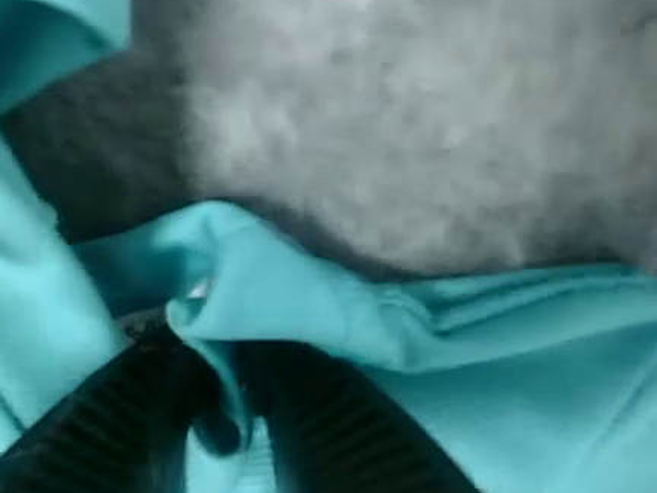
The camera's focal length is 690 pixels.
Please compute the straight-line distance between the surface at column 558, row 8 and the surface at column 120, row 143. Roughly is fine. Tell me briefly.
Around 6 centimetres, point to point.
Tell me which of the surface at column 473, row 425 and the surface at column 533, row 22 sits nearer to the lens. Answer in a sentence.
Pretty sure it's the surface at column 533, row 22.
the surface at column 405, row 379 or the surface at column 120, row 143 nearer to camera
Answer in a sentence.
The closer one is the surface at column 120, row 143.
